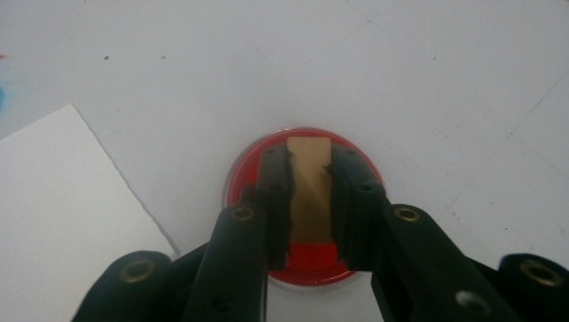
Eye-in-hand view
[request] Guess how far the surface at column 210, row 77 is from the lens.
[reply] 17.8 cm
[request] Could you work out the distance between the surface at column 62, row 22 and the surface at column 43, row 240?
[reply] 13.9 cm
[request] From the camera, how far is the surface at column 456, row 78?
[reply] 19.5 cm
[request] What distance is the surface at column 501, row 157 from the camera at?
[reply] 17.4 cm
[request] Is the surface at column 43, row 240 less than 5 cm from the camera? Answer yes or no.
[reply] no
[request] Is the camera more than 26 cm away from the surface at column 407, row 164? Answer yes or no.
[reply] no
